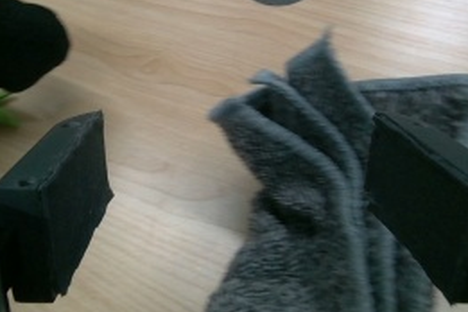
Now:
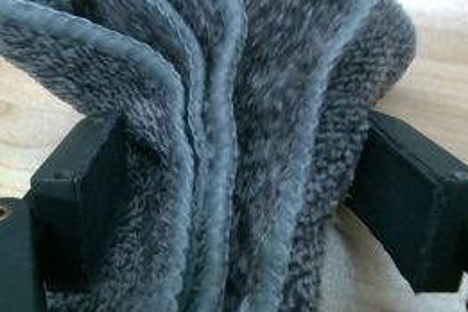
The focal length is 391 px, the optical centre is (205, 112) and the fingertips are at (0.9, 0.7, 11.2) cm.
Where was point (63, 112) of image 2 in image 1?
[211, 176]
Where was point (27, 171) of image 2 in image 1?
[186, 218]
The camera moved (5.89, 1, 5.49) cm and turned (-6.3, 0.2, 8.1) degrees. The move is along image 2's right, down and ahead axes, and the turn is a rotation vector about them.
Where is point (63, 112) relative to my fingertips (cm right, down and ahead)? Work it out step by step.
In image 1: (211, 176)
Lens distortion: small
Without the rotation = (211, 176) rotated by (6.3, -0.2, -8.1) degrees = (215, 131)
Shift in x = 215 - 63 = 152 px
Pixels from centre = 215 - 205 = 10 px
Depth = (focal length × move right - pixels from centre × move ahead) / shift = (391 × 5.89 - 10 × 5.49) / 152 = (2302.99 - 54.9) / 152 = 2248.09 / 152 = 14.8 cm
Right of the camera = (x - centre x) × depth / focal length = (63 - 205) × 14.8 / 391 = -5.4 cm
Down from the camera = (y - centre y) × depth / focal length = (112 - 112) × 14.8 / 391 = 0.0 cm
From the fingertips = (right, down, depth) - fingertips = (-5.4, 0.0, 14.8) - (0.9, 0.7, 11.2) = (-6.3, -0.7, 3.6) cm
Between the fingers? no
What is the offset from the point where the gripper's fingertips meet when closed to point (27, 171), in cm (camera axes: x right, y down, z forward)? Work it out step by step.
In image 1: (186, 218)
Lens distortion: small
Without the rotation = (186, 218) rotated by (6.3, -0.2, -8.1) degrees = (197, 175)
Shift in x = 197 - 27 = 170 px
Pixels from centre = 197 - 205 = -8 px
Depth = (focal length × move right - pixels from centre × move ahead) / shift = (391 × 5.89 - (-8) × 5.49) / 170 = (2302.99 - (-43.92)) / 170 = 2346.91 / 170 = 13.8 cm
Right of the camera = (x - centre x) × depth / focal length = (27 - 205) × 13.8 / 391 = -6.3 cm
Down from the camera = (y - centre y) × depth / focal length = (171 - 112) × 13.8 / 391 = 2.1 cm
From the fingertips = (right, down, depth) - fingertips = (-6.3, 2.1, 13.8) - (0.9, 0.7, 11.2) = (-7.2, 1.4, 2.6) cm
Between the fingers? no
